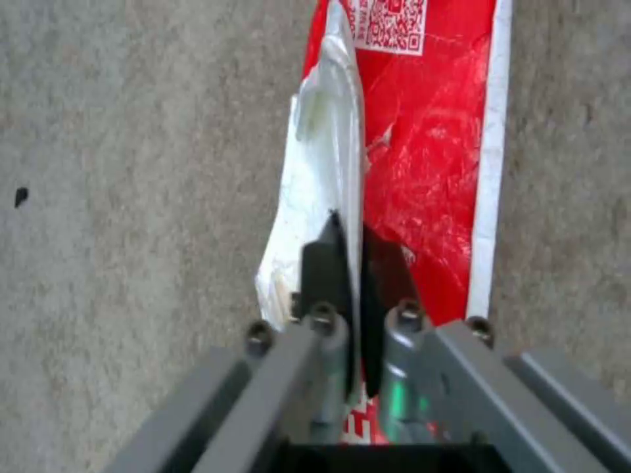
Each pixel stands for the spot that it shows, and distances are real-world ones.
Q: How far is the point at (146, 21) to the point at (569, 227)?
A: 21.6cm
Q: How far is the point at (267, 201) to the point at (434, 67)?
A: 8.7cm
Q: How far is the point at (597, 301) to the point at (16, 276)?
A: 31.2cm
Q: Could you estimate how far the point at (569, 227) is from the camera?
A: 12.8cm
